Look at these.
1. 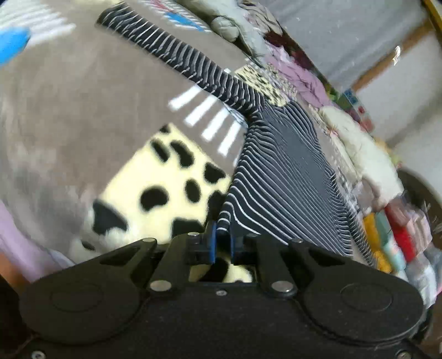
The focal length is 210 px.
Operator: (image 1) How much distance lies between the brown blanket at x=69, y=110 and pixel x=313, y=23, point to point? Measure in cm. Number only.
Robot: 187.4
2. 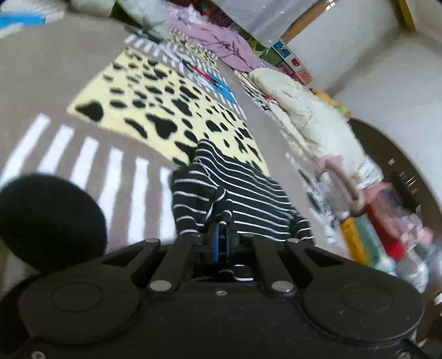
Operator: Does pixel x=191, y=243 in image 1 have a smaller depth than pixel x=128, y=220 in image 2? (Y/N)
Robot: Y
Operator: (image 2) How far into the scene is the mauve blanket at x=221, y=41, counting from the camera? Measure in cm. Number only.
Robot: 94.1
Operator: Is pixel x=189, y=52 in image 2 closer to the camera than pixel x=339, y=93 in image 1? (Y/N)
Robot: Y
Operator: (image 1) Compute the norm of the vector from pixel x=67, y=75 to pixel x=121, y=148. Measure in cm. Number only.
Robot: 10.0
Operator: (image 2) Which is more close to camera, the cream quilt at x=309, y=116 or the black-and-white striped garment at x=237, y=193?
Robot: black-and-white striped garment
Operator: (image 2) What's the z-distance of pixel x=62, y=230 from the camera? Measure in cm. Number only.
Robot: 8.5
